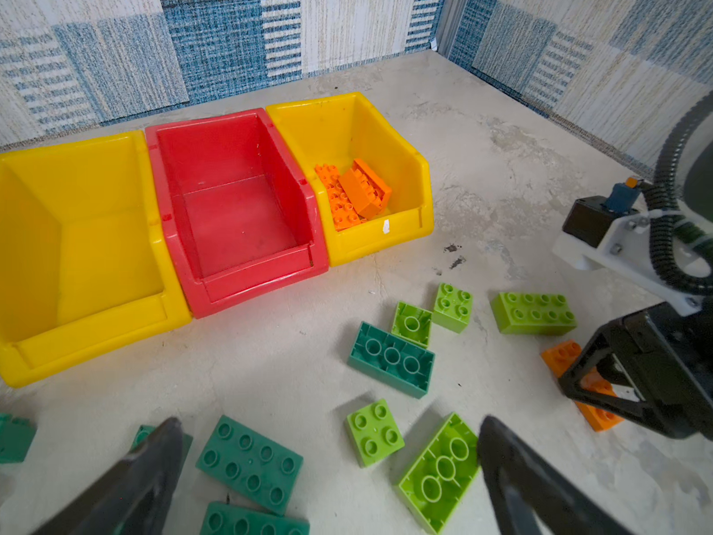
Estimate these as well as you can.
(1) Identify which of the yellow bin at (66, 285) and the small teal brick at (241, 458) is farther from the gripper's fingertips.
Solution: the yellow bin
(2) Hey, can you tell whether the orange lego at (559, 357) is left or right of the gripper in this picture?
Solution: right
(3) To reach the orange lego at (559, 357) in this image, which way should the small teal brick at (241, 458) go vertically?
Solution: up
